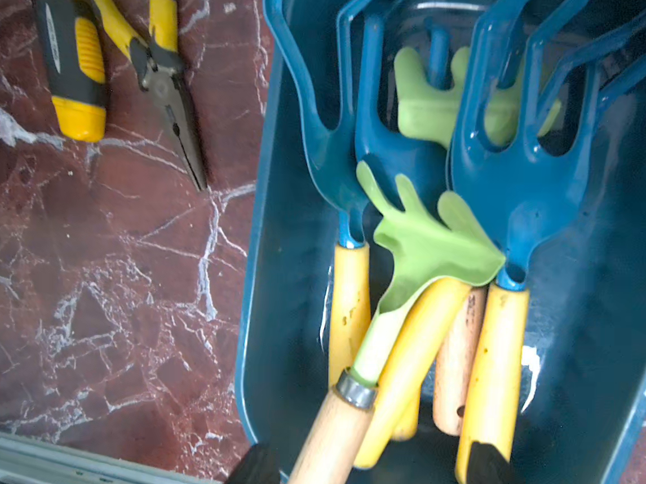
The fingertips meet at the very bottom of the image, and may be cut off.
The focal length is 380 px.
> Give the horizontal offset in the image from the fingertips to the dark teal plastic storage box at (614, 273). Tell me briefly.
I'd say 11.1cm right.
> Which direction and how far sideways to align the fingertips with the wooden handle at (460, 343)? Tell me briefly.
Estimate: 4.5cm right.
> In the direction the gripper is pointing, how far off is the wooden handle at (460, 343)? Tell me briefly.
8.9cm.
